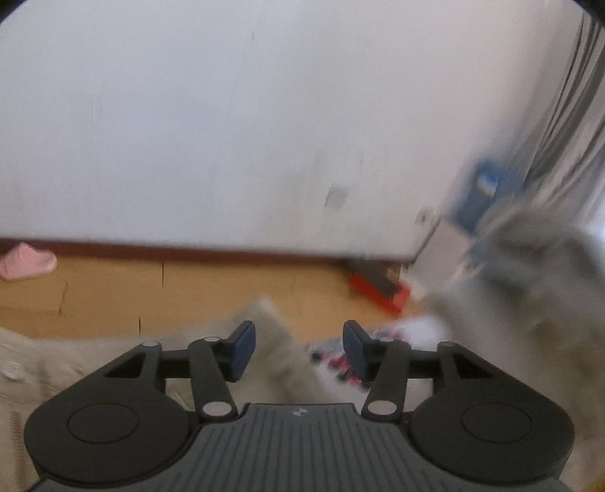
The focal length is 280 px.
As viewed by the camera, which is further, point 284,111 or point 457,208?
point 457,208

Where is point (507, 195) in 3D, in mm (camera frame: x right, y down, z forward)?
(949, -262, 990)

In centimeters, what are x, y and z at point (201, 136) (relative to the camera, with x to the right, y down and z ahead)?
(-26.7, -32.0, 68.6)

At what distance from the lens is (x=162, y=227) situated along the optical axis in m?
0.83

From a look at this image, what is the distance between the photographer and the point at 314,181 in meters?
0.91

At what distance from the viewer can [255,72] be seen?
611 millimetres

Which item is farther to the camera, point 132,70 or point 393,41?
point 393,41

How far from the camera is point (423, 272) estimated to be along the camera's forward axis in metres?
1.35

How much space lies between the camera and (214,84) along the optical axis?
0.60 m

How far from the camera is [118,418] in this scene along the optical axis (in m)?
0.04

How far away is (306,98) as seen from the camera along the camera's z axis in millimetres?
704

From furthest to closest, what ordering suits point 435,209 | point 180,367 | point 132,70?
point 435,209
point 132,70
point 180,367

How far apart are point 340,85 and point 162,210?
65.8 centimetres

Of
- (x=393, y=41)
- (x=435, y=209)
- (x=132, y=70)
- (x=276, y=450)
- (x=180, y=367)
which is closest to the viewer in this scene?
(x=276, y=450)

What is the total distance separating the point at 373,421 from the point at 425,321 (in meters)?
0.33

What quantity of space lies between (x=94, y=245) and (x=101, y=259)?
0.06 m

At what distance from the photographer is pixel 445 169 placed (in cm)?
105.6

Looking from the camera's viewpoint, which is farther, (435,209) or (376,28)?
(435,209)

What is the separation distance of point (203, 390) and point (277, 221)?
3.047 ft

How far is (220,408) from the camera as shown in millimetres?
53

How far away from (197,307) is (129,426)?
79.5 cm

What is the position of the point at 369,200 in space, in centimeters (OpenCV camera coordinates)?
(27.4, -20.2, 104.7)

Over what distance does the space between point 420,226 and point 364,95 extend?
2.385 feet
